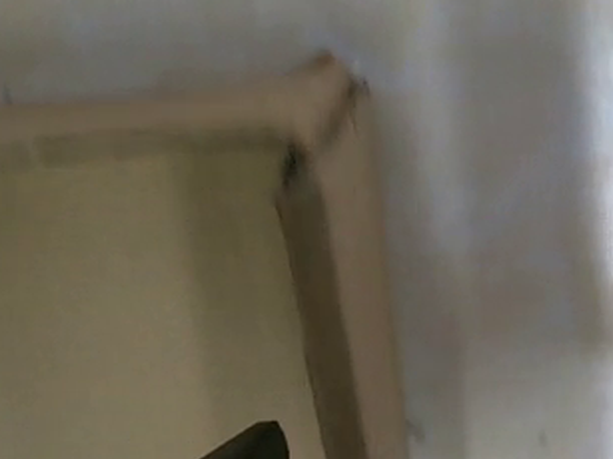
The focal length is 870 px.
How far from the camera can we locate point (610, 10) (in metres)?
0.142

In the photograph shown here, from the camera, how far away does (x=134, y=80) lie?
6.17 inches

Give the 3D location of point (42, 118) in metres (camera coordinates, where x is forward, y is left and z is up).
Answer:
(0.161, 0.043, 0.018)

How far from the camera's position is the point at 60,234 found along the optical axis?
16.7 cm

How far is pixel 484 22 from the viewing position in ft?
0.479

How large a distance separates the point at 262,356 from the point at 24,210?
0.048m

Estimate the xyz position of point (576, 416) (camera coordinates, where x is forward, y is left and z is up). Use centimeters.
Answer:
(16.5, -5.4, -3.7)

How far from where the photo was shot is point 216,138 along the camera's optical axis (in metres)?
0.156

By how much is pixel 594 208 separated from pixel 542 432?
48mm

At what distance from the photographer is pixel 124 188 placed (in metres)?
0.163

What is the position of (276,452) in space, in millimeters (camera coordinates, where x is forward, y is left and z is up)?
(137, 5, -35)

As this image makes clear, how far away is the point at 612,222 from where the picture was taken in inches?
6.01

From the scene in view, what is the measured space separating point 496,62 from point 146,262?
0.072 meters

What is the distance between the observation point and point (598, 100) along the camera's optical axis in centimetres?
14.7

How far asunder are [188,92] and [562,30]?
0.210ft

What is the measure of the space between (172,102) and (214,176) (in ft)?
0.046

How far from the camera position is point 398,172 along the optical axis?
0.510 feet

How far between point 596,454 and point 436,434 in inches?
1.32

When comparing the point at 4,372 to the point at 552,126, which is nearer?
the point at 552,126
